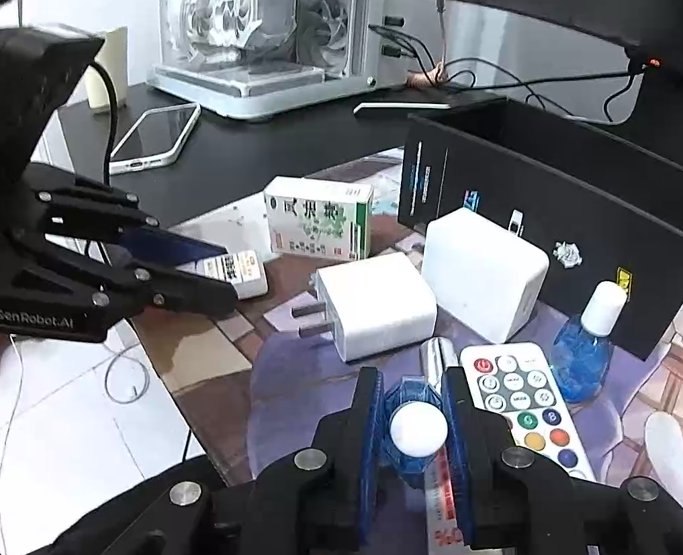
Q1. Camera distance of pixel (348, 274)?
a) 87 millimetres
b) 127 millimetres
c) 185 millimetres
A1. c)

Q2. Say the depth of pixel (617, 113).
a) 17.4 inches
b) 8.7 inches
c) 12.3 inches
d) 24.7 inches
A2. a)

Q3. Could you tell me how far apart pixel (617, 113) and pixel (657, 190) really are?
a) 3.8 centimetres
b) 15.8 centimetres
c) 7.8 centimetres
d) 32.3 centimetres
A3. d)

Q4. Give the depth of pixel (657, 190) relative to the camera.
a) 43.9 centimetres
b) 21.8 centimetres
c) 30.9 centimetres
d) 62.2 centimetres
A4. b)

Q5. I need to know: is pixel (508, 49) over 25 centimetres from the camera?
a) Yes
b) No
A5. a)

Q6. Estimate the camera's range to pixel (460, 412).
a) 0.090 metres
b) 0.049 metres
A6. a)

